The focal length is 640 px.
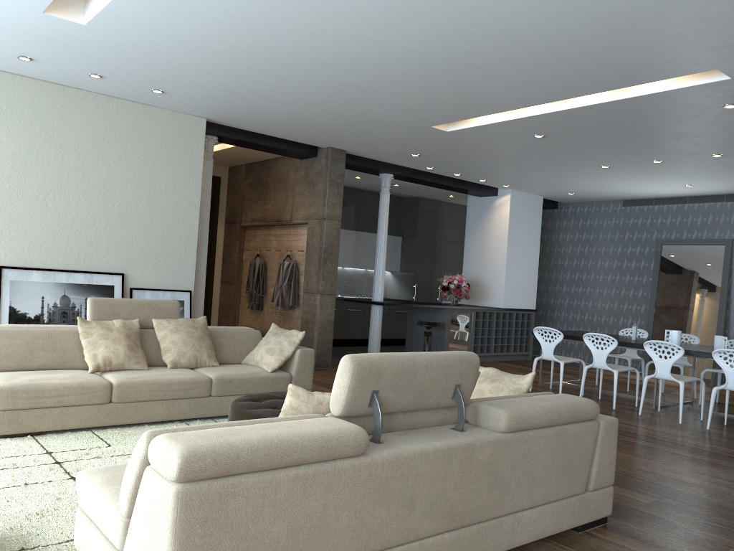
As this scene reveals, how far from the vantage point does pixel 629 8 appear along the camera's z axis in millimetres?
3836

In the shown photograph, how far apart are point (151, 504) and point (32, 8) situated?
3.97m

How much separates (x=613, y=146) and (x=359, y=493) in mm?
6236

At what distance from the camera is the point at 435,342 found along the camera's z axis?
10290mm

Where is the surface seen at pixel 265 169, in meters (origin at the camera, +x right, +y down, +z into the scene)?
(-1.57, -1.63, 9.82)

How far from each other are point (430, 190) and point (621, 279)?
3750 mm

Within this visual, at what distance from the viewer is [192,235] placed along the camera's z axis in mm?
7343

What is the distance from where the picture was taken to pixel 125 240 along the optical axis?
270 inches

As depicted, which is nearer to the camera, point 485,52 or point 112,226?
point 485,52

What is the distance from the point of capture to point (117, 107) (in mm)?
6755

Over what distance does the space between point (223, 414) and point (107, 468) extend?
2604 millimetres

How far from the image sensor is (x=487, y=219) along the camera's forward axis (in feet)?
37.2

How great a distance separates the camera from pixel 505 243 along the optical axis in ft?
36.1

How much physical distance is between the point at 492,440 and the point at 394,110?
4.38 m

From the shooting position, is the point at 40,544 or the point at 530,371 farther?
the point at 530,371

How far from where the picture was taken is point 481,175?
32.4 ft

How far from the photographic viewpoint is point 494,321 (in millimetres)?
10912

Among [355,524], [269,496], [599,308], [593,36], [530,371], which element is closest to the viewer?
[269,496]

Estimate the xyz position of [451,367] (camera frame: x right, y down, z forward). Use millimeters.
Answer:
(382, 417, 2881)

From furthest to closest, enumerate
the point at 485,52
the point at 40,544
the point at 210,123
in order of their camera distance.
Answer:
the point at 210,123 > the point at 485,52 > the point at 40,544

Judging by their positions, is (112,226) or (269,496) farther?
(112,226)

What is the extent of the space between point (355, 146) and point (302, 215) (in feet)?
4.20

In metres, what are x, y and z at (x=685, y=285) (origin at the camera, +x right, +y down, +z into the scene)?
(5.17, 0.16, 10.31)
